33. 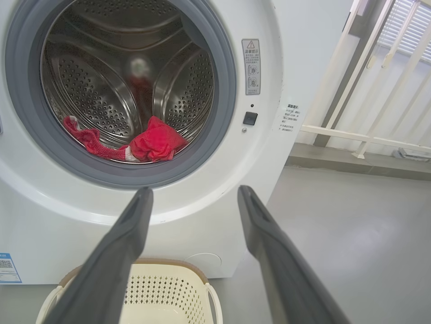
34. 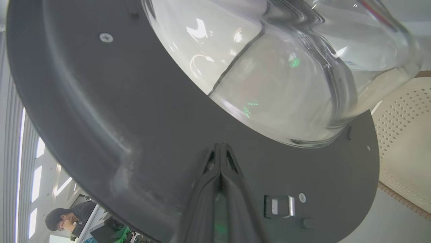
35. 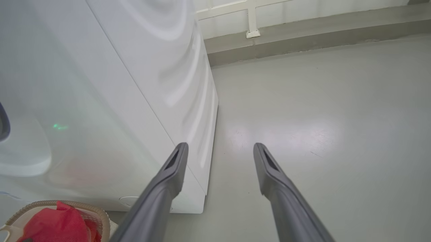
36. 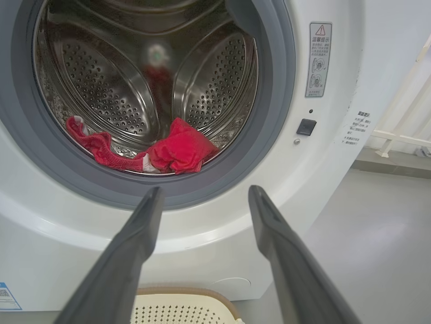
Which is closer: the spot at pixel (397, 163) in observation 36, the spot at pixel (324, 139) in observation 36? the spot at pixel (324, 139) in observation 36
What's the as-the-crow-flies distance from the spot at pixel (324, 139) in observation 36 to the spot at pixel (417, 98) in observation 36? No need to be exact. about 158 cm
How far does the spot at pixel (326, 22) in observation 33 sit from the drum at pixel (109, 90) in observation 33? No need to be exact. about 53 cm
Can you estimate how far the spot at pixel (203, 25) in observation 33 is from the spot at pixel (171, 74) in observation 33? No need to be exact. about 37 cm
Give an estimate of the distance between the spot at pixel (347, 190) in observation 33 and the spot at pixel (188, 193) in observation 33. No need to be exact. about 114 cm
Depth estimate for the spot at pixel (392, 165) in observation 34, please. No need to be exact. about 38 cm
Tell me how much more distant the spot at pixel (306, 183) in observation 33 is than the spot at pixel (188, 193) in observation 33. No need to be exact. about 78 cm
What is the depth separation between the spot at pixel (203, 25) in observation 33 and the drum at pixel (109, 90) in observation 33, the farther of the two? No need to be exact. about 30 cm
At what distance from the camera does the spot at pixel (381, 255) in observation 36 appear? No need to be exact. about 79 cm
